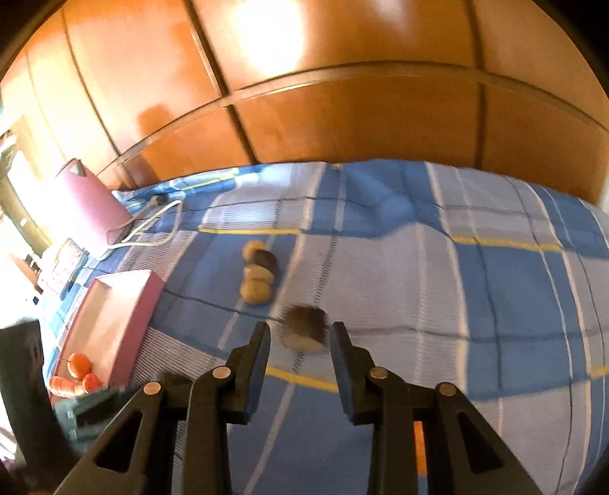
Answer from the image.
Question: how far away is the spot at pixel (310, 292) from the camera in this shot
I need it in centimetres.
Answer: 21.8 centimetres or so.

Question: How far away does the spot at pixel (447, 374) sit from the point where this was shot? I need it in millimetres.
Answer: I'd estimate 132 millimetres.

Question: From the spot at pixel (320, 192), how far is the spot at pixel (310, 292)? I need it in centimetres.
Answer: Looks like 13.5 centimetres.

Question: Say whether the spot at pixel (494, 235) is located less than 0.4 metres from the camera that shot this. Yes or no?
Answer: yes

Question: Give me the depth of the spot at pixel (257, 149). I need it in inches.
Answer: Maybe 14.7 inches.

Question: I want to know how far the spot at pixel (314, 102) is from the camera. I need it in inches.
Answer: Roughly 11.2 inches from the viewpoint.

